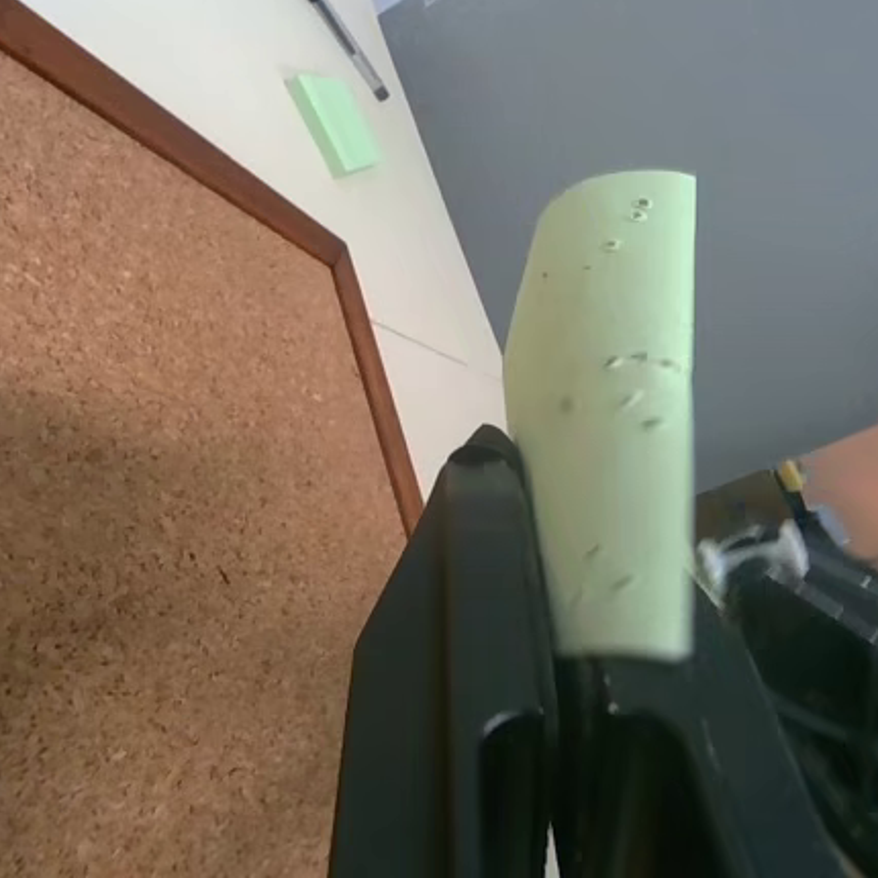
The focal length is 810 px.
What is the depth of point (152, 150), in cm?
21.7
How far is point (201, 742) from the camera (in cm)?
14.8
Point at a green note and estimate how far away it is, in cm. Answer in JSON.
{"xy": [613, 419], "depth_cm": 7.4}
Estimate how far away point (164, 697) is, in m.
0.14
